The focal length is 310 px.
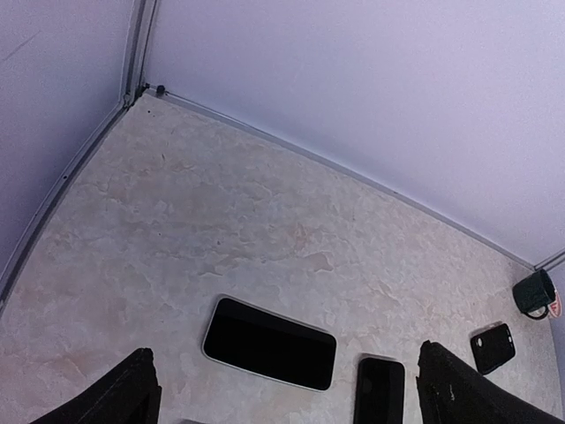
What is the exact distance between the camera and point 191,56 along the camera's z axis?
0.43 m

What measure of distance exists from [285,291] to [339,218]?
16.1 cm

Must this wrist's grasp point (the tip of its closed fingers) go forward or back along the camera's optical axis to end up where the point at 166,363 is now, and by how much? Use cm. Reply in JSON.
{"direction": "forward", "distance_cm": 16.8}

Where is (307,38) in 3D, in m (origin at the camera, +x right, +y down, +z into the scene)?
(0.034, -0.246, 0.393)

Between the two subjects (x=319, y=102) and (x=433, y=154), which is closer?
(x=319, y=102)

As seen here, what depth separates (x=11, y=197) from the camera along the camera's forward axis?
259 mm

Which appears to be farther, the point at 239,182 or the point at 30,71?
the point at 239,182

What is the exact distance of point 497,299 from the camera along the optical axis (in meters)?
0.55

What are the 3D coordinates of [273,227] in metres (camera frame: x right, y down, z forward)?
(-0.014, 0.020, 0.411)

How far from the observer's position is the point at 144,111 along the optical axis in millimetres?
432

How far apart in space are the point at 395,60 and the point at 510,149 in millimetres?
299

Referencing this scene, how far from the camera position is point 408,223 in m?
0.55

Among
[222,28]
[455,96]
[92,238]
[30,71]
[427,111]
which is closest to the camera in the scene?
[30,71]

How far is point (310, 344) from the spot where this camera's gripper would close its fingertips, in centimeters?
25.3

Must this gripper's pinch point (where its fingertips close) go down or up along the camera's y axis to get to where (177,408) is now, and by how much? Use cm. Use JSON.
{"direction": "down", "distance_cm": 13.3}

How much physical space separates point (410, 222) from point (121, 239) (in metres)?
0.48

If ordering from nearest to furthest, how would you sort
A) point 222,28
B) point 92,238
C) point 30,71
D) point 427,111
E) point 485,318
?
1. point 30,71
2. point 92,238
3. point 222,28
4. point 427,111
5. point 485,318

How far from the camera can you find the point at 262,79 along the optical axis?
0.45m

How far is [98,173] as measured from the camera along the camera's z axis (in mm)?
342

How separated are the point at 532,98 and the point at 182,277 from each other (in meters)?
0.60

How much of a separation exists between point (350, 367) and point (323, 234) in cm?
18.7

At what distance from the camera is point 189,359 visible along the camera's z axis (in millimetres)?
275

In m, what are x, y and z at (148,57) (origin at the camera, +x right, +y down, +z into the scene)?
(-0.218, -0.250, 0.431)

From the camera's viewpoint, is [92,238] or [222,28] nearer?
[92,238]

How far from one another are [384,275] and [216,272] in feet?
0.82

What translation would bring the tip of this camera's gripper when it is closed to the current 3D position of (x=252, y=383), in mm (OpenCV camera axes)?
(-33, 124, 191)

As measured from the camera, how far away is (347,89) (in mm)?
451
